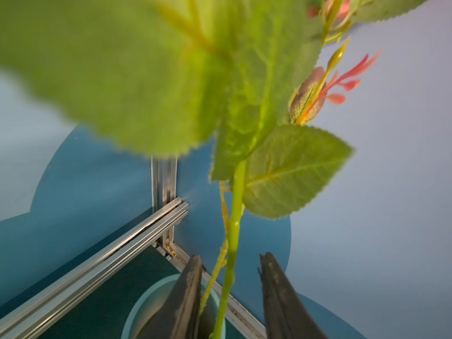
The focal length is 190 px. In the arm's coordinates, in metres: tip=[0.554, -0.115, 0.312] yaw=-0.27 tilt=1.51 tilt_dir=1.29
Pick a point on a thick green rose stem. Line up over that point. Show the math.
Thick green rose stem: pixel (234, 230)
Going straight down, the gripper lands at: (237, 269)
Offset right in the image ≈ -0.006 m
Offset up in the image ≈ 0.002 m
Image right, in the arm's axes = (cos(yaw), sin(yaw)) = (cos(-0.27), sin(-0.27)) = (0.964, -0.267)
Image up, in the arm's axes = (-sin(yaw), cos(yaw)) = (0.267, 0.964)
Move = offset right × image right + offset up × image up = -0.006 × (0.964, -0.267) + 0.002 × (0.267, 0.964) = (-0.005, 0.004) m
Goal = tip + move = (0.554, -0.115) + (-0.005, 0.004) = (0.549, -0.111) m
Length of the move = √((-0.005)² + 0.004²) = 0.006 m
Lined up before the move (within 0.02 m)? 0.006 < 0.02, so yes
